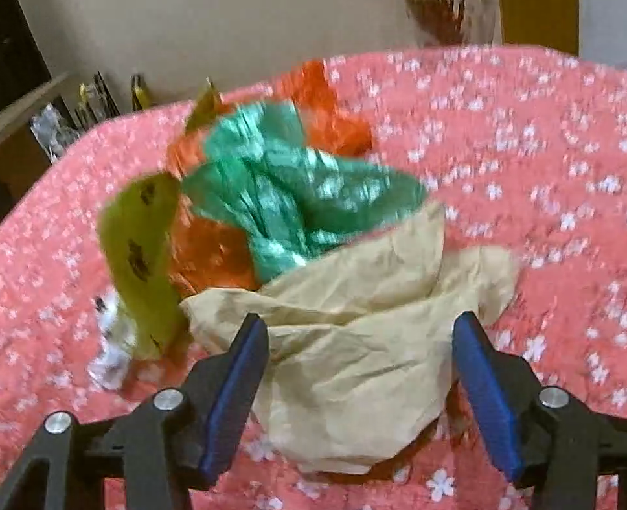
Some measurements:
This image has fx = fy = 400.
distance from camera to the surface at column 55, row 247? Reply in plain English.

It's about 28.4 cm away.

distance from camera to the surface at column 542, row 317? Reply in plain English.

It's about 13.5 cm away.

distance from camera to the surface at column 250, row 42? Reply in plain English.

It's about 88.2 cm away.

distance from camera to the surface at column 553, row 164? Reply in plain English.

It's about 18.4 cm away.

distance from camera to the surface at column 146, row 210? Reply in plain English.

It's about 15.0 cm away.

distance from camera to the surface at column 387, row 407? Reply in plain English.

It's about 11.2 cm away.

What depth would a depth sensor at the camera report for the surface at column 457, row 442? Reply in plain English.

Maybe 11.6 cm.

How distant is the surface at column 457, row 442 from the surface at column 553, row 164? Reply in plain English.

Close to 15.5 cm.

